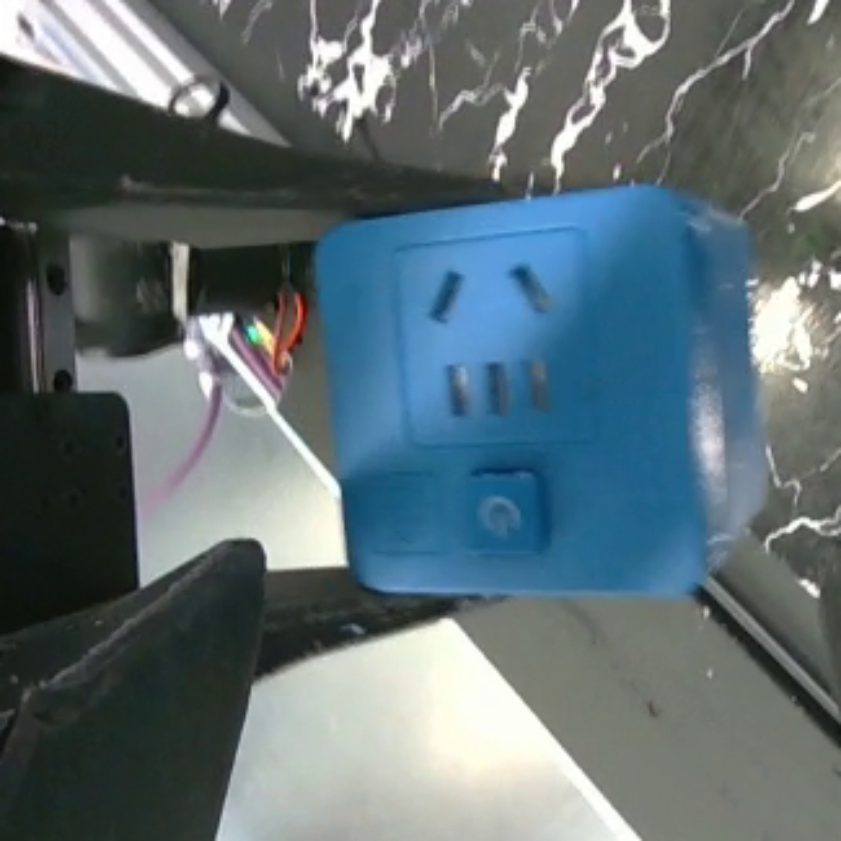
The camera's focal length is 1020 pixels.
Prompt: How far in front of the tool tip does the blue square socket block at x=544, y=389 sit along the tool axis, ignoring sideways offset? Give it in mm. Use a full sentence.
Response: The forward distance from the fingertips along the tool axis to the blue square socket block at x=544, y=389 is 18 mm.

